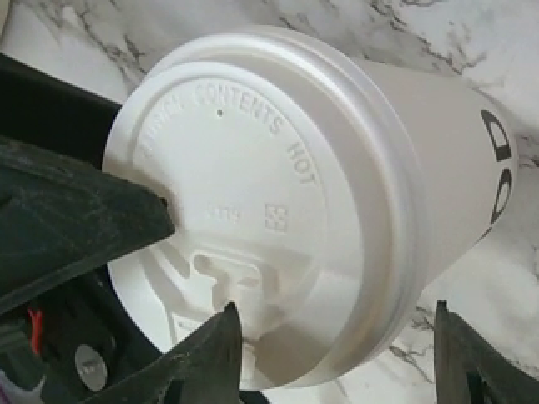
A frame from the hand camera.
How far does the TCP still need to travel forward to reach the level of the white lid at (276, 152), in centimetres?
2.4
